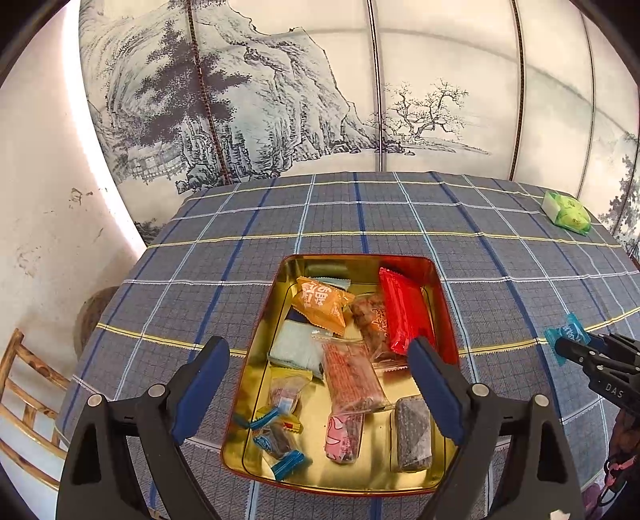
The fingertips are 11.5 cm off the work surface.
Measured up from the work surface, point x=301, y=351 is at 1.8 cm.
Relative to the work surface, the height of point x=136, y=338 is 0.0 cm.
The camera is 22.9 cm above the work surface.
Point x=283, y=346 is 1.8 cm above the work surface.
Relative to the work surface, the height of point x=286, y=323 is 1.8 cm.
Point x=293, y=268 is 3.5 cm above the work surface.
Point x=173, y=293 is 0.0 cm above the work surface.
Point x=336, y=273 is 2.3 cm above the work surface.
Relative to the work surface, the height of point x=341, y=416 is 3.3 cm.
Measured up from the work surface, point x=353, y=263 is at 3.8 cm.
